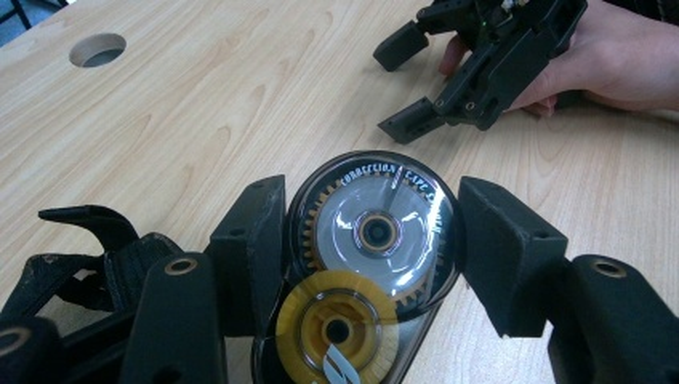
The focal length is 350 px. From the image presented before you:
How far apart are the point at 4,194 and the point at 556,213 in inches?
14.64

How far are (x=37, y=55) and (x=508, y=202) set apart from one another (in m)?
0.413

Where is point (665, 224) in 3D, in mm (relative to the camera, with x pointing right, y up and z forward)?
(206, -20, 219)

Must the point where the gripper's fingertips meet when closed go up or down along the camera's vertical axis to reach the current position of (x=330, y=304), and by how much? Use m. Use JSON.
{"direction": "down", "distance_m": 0.019}

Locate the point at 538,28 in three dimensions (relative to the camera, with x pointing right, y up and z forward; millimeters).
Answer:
(106, 88, 183)

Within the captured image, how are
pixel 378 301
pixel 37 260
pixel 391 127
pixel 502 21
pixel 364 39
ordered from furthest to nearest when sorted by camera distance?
pixel 364 39 > pixel 391 127 > pixel 502 21 > pixel 37 260 > pixel 378 301

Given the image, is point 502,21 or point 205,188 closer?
point 502,21

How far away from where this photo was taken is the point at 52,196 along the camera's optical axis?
237mm

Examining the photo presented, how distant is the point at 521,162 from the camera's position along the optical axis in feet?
0.802

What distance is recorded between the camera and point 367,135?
10.20 inches

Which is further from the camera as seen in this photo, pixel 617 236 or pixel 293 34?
pixel 293 34

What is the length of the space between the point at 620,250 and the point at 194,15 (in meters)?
0.402

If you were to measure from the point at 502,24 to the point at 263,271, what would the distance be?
194 mm

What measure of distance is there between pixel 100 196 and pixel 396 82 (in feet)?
0.776

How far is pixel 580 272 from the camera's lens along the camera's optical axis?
6.6 centimetres

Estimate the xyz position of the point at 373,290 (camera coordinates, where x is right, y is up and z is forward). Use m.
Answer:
(0.008, -0.023, 0.082)

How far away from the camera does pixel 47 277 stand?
0.140 meters

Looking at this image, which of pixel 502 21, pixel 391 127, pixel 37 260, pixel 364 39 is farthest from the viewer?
pixel 364 39

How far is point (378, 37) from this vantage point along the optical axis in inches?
12.55

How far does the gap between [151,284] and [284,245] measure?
37 millimetres

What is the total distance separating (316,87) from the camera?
286 mm

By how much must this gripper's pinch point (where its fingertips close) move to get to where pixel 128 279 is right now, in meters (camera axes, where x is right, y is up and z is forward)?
(-0.093, -0.027, 0.023)

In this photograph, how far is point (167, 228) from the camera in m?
0.222

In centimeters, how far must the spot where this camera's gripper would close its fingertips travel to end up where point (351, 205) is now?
2.2

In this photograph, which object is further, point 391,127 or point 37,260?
point 391,127

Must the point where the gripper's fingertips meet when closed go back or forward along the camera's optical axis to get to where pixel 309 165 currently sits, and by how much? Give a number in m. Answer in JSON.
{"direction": "forward", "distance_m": 0.132}

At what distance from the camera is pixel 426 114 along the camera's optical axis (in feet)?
0.728
